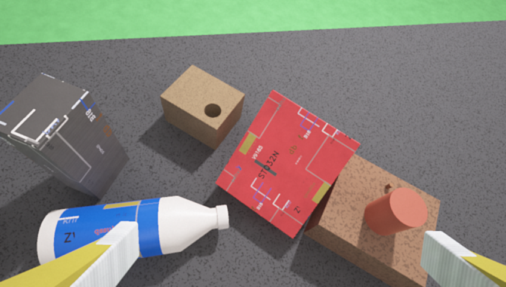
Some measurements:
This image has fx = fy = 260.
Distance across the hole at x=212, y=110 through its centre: 2.5 centimetres
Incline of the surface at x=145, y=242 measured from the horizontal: 40°
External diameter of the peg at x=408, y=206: 4.5 centimetres
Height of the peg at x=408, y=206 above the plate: 5.7 centimetres
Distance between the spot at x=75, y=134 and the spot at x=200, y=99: 17.2 centimetres
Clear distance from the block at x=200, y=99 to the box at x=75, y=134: 8.5 centimetres
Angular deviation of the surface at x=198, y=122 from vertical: 1°
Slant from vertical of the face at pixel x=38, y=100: 90°
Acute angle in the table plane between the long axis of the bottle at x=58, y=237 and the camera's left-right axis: 10°
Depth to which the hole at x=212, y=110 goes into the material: 2.6 centimetres
